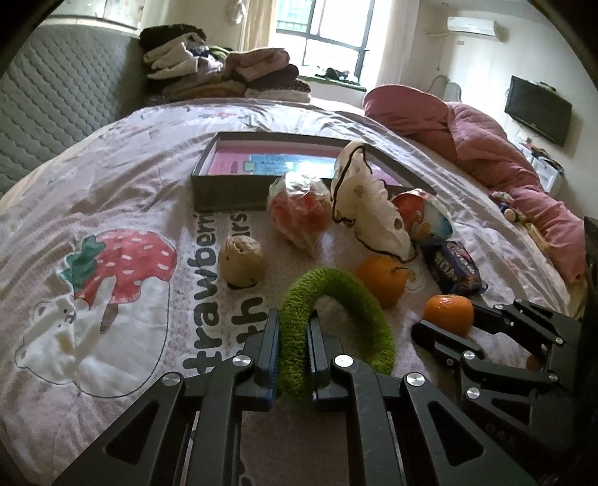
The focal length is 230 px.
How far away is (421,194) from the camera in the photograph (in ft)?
0.65

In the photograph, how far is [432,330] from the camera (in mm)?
123

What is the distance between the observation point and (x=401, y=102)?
2.436ft

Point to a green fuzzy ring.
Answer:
[336,288]

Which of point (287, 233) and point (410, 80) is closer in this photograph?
point (287, 233)

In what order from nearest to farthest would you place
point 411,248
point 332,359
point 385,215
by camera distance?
point 332,359, point 385,215, point 411,248

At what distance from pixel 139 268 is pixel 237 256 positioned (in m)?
0.08

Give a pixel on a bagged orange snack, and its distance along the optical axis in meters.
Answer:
(299, 209), 0.154 meters

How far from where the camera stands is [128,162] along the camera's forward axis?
28.8 cm

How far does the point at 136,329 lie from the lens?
4.37 inches

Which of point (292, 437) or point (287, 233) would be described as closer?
point (292, 437)

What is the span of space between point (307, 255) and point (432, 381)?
0.430 ft

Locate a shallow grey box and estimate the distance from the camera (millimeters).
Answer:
[228,191], 211 millimeters

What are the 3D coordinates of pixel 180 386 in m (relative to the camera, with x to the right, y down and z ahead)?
(-0.038, 0.043, 0.061)

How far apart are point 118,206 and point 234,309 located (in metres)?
0.20

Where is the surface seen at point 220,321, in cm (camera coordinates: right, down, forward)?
(-4.6, 3.9, 13.2)

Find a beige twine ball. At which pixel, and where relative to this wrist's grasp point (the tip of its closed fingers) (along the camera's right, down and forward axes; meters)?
[241,260], offset (-0.034, -0.032, 0.012)

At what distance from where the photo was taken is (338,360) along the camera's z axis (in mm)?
77

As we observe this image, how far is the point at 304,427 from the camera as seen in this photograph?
0.09 metres

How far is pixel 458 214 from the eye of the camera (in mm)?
308

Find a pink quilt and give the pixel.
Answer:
(486, 138)
